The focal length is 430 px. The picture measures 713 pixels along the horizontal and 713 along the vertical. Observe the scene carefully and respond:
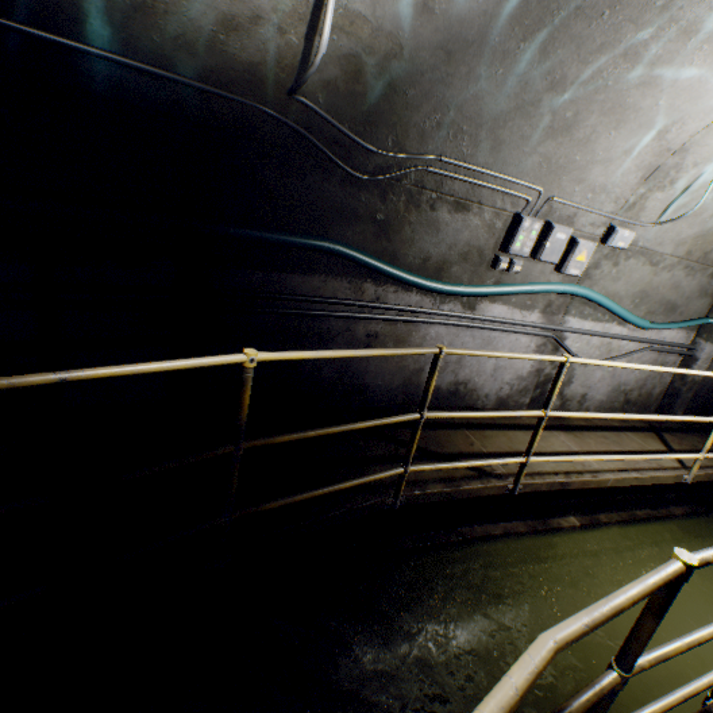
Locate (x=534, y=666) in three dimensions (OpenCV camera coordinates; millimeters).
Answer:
(376, 650, 901)

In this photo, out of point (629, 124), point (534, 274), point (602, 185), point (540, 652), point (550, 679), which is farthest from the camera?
point (534, 274)

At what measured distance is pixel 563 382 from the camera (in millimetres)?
5497

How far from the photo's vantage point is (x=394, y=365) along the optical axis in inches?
179

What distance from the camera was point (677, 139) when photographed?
12.3 ft

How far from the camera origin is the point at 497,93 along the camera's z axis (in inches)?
127

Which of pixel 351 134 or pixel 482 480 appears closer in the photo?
pixel 351 134

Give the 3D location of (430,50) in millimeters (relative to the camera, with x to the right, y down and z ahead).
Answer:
(506, -2078, 2866)

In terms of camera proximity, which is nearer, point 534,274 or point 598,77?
point 598,77

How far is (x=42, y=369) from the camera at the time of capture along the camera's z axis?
286 centimetres

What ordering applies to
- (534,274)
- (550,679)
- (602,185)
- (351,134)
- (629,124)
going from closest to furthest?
(351,134) → (550,679) → (629,124) → (602,185) → (534,274)

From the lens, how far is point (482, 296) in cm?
440

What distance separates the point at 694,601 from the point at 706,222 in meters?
4.14

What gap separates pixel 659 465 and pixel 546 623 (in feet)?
7.73

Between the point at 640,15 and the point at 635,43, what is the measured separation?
0.24 meters

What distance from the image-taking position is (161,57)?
240cm

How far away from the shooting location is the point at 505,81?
3154 millimetres

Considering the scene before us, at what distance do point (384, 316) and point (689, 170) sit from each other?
3.41m

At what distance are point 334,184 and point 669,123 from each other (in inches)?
118

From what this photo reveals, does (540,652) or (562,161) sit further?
(562,161)

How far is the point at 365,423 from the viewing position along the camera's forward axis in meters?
2.77

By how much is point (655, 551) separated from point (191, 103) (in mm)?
6308

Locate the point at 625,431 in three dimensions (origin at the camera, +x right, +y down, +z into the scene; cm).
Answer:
(354, 98, 548)
